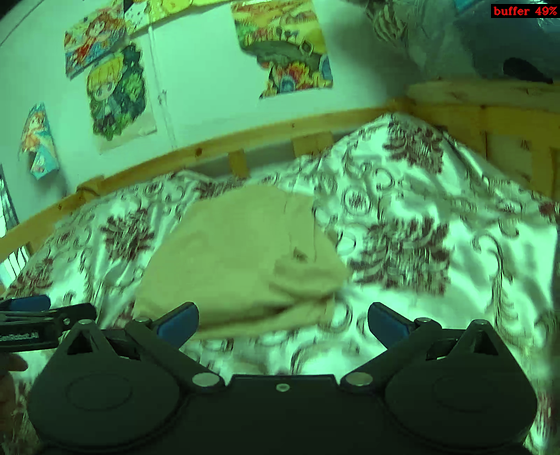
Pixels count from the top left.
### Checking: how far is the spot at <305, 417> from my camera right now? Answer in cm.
4.4cm

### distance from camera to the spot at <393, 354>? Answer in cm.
6.6cm

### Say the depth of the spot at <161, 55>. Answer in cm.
62.8cm

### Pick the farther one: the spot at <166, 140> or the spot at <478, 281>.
the spot at <166, 140>

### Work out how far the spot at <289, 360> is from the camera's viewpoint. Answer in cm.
23.8cm

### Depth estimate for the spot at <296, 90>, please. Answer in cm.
71.7cm

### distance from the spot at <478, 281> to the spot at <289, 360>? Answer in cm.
22.4cm

